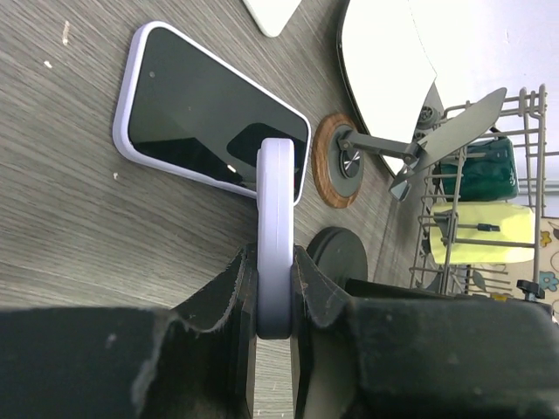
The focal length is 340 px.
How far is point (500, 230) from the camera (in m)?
0.379
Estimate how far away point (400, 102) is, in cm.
43.2
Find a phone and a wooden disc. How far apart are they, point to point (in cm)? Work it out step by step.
Phone: at (195, 120), depth ~ 19.6 cm
Wooden disc: at (334, 121), depth ~ 32.2 cm
Difference across the image ~ 10.5 cm
Depth difference = 32.2 - 19.6 = 12.6 cm
Total distance = sqrt(difference across the image**2 + depth difference**2) = sqrt(10.5**2 + 12.6**2) = 16.4 cm
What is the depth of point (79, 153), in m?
0.159
